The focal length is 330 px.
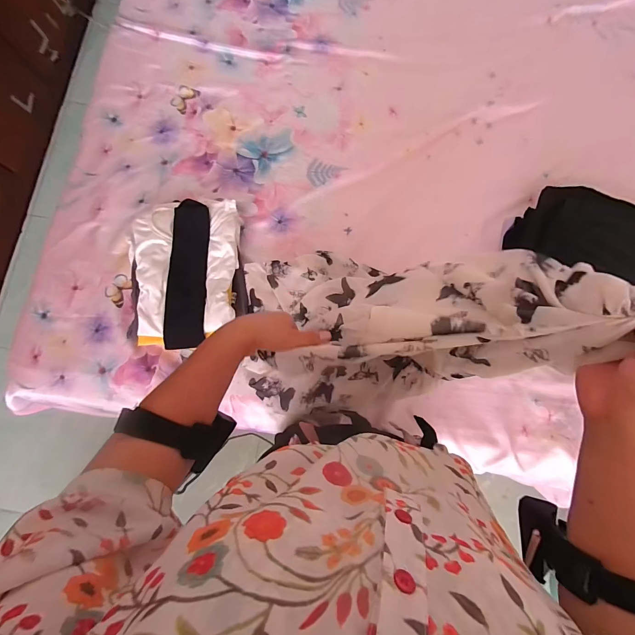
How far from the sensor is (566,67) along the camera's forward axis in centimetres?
93.7

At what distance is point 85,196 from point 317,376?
2.704 ft

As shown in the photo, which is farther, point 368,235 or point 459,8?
point 459,8

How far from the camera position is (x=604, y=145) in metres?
0.885

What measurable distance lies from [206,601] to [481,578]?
0.143 m

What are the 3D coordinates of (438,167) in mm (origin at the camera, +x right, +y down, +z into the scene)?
(333, -413, 902)

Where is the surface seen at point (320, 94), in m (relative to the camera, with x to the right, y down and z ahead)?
(0.009, -0.649, 0.948)

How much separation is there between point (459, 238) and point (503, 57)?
585 millimetres

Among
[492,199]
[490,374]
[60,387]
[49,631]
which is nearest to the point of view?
[49,631]

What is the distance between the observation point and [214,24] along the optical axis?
104.3cm

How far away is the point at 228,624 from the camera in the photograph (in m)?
0.150

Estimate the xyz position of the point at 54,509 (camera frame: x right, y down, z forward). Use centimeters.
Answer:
(-21.1, 15.4, 26.2)

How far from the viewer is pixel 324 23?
3.287ft

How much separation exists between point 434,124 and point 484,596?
104.3cm

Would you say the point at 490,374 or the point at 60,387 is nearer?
the point at 490,374

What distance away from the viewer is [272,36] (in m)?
1.011

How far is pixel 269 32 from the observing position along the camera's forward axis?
1.019 m

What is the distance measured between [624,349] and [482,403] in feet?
1.603

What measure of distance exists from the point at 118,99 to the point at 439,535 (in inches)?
50.01

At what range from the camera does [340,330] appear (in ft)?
1.440

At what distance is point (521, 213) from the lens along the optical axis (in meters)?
0.855

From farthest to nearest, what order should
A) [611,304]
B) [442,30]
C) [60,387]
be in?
[442,30] → [60,387] → [611,304]
